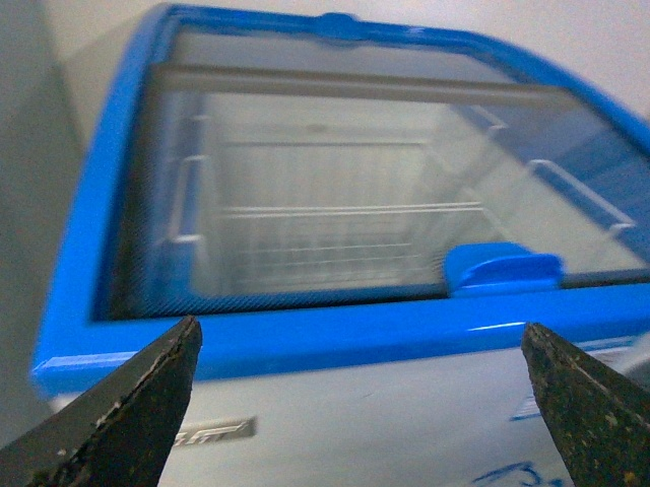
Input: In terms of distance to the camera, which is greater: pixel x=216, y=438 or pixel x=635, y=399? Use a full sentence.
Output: For pixel x=216, y=438 versus pixel x=635, y=399, the deeper object is pixel x=216, y=438.
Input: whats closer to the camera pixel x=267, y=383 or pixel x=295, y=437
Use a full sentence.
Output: The nearer to the camera, of pixel x=267, y=383 and pixel x=295, y=437, is pixel x=267, y=383.
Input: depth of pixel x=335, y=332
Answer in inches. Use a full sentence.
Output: The distance from the camera to pixel x=335, y=332 is 8.5 inches.
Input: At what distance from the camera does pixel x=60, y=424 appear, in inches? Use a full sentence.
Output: Pixel x=60, y=424 is at a depth of 2.5 inches.
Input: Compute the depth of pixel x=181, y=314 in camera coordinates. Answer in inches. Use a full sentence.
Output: The photo places pixel x=181, y=314 at a depth of 9.1 inches.
